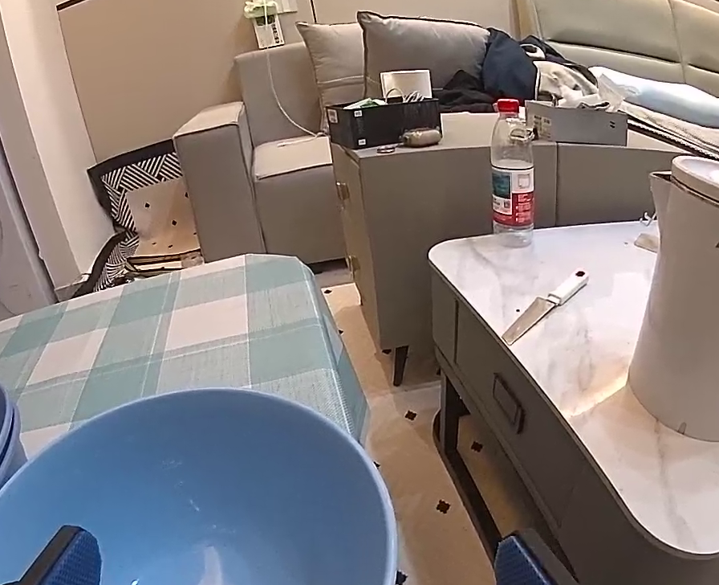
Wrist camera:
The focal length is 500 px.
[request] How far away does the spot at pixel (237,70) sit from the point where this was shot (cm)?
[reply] About 181.2 centimeters.
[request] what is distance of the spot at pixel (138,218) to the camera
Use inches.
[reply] About 82.1 inches.
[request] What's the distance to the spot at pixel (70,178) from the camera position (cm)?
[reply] About 164.9 centimeters.
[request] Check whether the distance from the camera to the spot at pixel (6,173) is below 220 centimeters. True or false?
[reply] True.
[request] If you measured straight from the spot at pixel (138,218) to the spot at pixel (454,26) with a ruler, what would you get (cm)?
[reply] About 155.8 centimeters.
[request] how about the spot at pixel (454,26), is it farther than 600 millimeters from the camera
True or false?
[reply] True.
